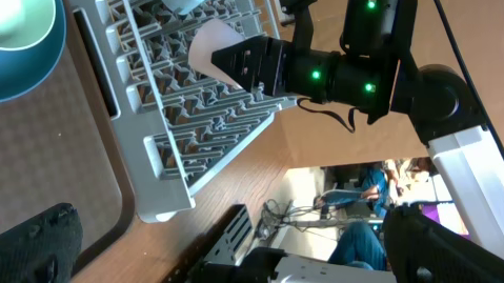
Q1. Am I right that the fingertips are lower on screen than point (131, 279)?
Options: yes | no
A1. no

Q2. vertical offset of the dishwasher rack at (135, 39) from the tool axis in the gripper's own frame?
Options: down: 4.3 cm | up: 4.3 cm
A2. down: 4.3 cm

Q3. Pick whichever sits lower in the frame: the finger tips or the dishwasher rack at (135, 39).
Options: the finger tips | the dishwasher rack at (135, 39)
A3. the finger tips

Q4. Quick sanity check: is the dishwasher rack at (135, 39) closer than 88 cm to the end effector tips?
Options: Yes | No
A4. Yes

